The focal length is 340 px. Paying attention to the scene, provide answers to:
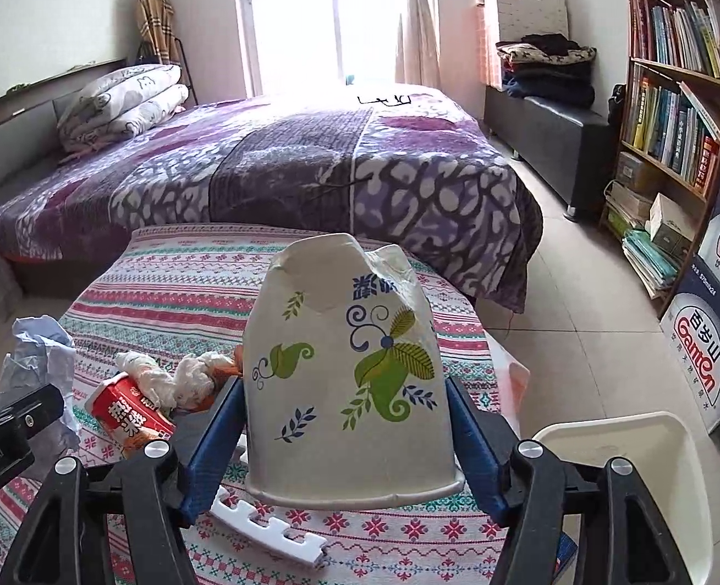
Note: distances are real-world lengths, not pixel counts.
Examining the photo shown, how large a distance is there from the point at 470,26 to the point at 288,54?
1.358m

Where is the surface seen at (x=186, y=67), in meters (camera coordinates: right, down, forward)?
(-1.375, -1.832, 2.033)

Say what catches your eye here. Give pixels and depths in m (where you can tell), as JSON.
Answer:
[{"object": "white plastic bin", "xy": [665, 479]}, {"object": "purple cover", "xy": [291, 170], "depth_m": 0.534}, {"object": "bookshelf", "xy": [676, 82]}, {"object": "red snack packet", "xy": [129, 417], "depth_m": 0.200}, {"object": "dented white paper cup", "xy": [341, 368], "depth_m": 0.093}, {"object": "white foam strip", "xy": [269, 533], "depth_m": 0.186}]

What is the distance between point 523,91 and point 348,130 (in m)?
1.235

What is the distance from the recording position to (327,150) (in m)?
0.569

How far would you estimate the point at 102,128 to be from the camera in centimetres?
116.8

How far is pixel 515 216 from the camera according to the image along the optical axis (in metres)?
0.502

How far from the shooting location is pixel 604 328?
67.5cm

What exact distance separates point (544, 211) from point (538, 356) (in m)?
0.748

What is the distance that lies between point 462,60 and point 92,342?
2549 millimetres

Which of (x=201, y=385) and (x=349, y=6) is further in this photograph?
(x=349, y=6)

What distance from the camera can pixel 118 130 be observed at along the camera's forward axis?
119.3cm

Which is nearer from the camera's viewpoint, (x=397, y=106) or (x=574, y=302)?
(x=574, y=302)

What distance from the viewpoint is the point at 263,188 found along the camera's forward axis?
537mm

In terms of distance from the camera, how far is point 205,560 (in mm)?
171

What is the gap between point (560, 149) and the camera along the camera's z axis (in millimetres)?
1047

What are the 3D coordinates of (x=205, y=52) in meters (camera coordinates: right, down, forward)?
(-1.189, -1.910, 1.977)

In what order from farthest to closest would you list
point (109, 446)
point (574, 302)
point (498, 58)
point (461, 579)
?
point (498, 58), point (574, 302), point (109, 446), point (461, 579)
